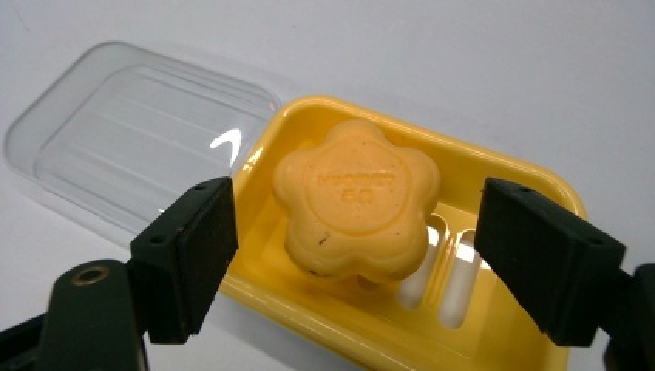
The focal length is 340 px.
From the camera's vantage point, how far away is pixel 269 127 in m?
0.15

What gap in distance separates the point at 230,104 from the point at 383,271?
13.9 centimetres

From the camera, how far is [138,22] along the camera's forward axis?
0.24 meters

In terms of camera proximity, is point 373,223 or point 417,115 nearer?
point 373,223

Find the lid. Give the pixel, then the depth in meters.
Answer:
(132,132), 0.195 meters

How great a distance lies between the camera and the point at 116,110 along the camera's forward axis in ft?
0.67

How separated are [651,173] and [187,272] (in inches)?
8.43

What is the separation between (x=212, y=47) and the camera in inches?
8.72

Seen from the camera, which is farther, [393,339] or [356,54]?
[356,54]

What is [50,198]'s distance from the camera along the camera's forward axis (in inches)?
7.04

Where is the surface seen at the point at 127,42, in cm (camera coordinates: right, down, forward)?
(-13.7, -9.8, 22.9)

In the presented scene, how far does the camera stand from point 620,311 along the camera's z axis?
62mm

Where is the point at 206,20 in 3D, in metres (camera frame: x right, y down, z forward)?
(-0.085, -0.115, 0.234)

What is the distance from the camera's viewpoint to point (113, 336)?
4.9 centimetres

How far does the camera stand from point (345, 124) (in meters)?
0.14

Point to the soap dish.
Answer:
[532, 186]

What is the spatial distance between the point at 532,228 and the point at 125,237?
6.81 inches

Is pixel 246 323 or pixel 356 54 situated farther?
pixel 356 54

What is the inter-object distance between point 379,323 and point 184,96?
0.17 metres
